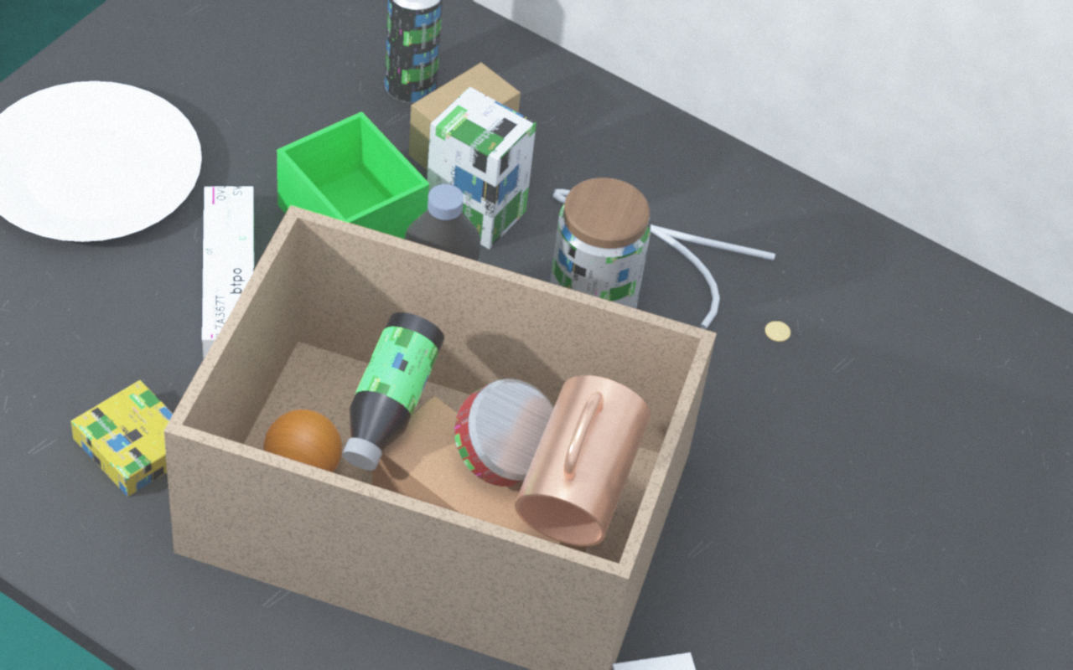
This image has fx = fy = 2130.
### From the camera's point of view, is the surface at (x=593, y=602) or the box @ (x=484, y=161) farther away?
the box @ (x=484, y=161)

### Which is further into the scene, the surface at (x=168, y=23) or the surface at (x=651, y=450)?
the surface at (x=168, y=23)

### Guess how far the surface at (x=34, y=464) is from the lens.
1.84m

